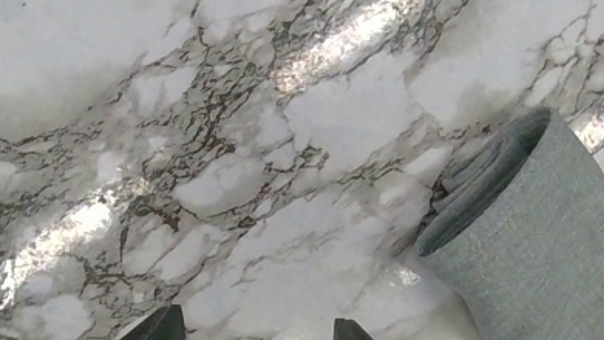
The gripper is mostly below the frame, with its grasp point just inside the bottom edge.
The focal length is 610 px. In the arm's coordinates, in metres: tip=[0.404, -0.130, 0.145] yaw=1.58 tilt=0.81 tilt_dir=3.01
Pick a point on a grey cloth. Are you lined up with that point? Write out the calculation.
Grey cloth: pixel (561, 278)
Where the gripper would land if lowered straight down: (223, 276)
Gap right in the picture ≈ 0.151 m
Gap up in the picture ≈ -0.001 m
Picture right, in the arm's axes = (cos(yaw), sin(yaw)) = (cos(1.58), sin(1.58)) = (-0.009, 1.000)
Picture up, in the arm's axes = (-sin(yaw), cos(yaw)) = (-1.000, -0.009)
Move = gap right * picture right + gap up * picture up = 0.151 * (-0.009, 1.000) + (-0.001) * (-1.000, -0.009) = (0.000, 0.151) m
New position = tip + move = (0.404, -0.130) + (0.000, 0.151) = (0.404, 0.021) m
Length of the move = sqrt(0.000^2 + 0.151^2) = 0.151 m
Lined up (within 0.02 m)? 0.151 >= 0.02, so no
